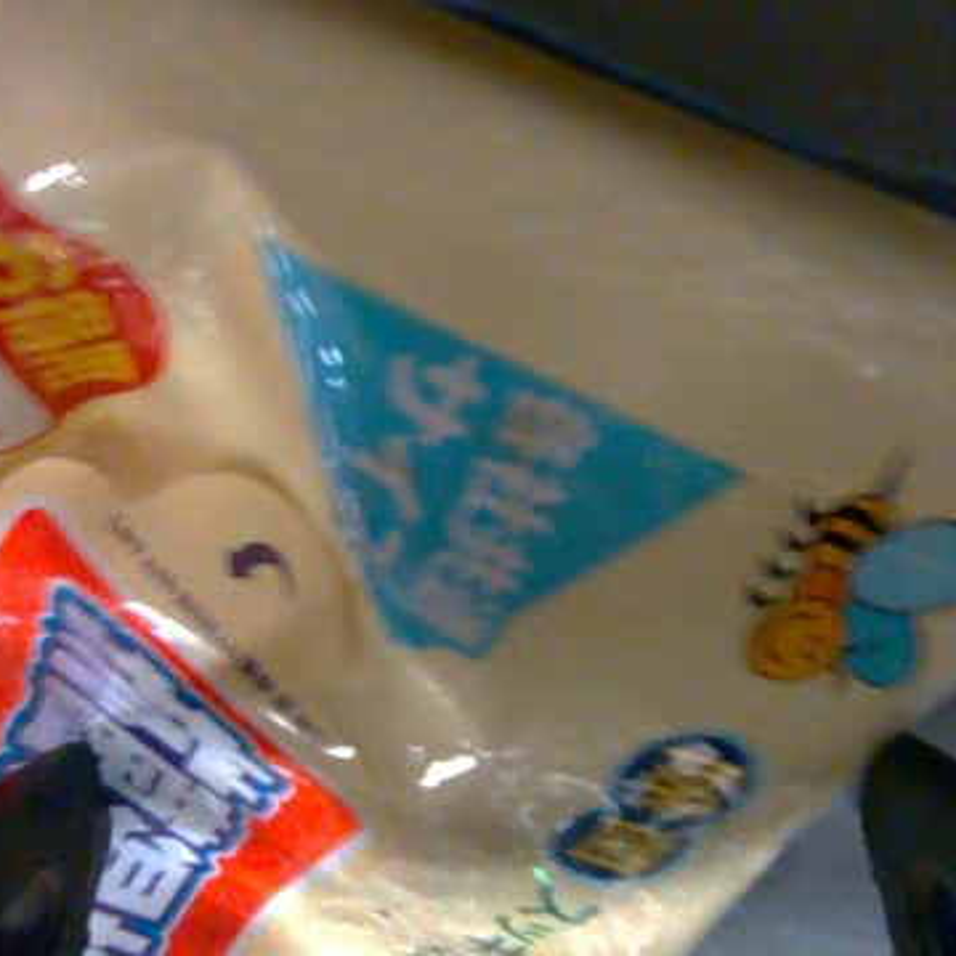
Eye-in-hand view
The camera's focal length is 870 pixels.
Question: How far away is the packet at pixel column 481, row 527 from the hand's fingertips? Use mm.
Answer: 33 millimetres.

